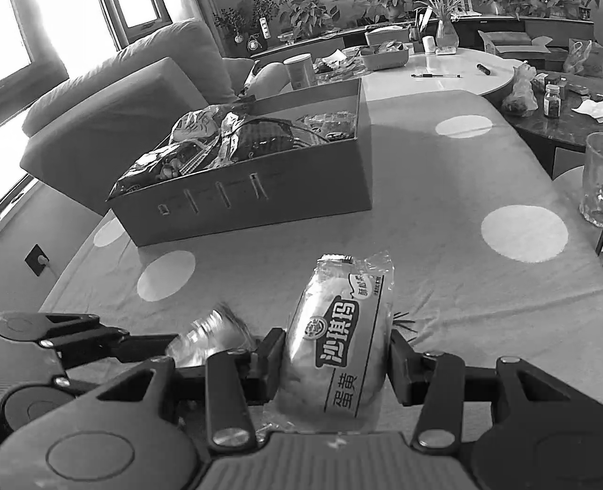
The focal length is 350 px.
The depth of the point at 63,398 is 13 centimetres.
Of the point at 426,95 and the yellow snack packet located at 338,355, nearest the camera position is the yellow snack packet located at 338,355.
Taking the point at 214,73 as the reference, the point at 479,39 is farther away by 117 centimetres.
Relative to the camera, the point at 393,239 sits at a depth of 26 centimetres.
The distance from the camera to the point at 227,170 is 29 centimetres.
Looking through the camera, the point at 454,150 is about 33 centimetres away.
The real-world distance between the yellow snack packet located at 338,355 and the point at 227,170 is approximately 22 centimetres.
